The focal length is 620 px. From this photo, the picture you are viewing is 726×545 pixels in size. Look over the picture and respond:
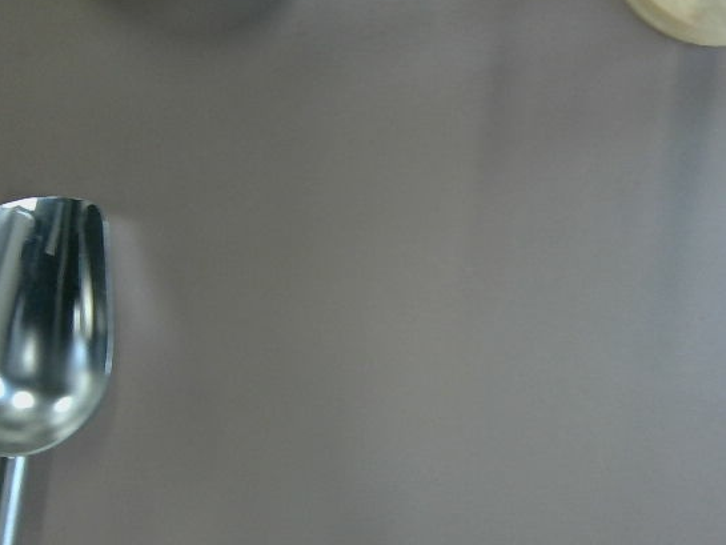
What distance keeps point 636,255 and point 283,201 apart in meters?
0.220

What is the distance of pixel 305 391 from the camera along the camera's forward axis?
37.7 centimetres

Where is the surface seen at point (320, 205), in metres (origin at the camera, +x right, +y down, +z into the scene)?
(-0.026, -0.040, 0.373)

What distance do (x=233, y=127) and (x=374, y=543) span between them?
0.879 ft

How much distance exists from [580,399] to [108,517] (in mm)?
297

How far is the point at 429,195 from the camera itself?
0.374 meters

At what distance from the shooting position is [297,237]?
0.374 metres

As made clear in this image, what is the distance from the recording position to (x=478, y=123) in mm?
373

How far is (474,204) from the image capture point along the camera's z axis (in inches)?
14.77

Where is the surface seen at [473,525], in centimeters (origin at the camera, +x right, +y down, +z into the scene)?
(6.9, 15.7, 38.2)

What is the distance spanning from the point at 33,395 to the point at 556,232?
1.034 feet

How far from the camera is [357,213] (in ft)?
1.227

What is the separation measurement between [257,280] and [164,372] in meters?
0.079

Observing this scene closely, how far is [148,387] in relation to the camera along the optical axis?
14.78 inches

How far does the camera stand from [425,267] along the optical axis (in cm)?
37.6

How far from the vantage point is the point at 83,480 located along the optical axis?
0.377 meters

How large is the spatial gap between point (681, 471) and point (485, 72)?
0.277m

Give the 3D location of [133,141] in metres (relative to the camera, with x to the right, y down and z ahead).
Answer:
(-0.136, -0.078, 0.370)
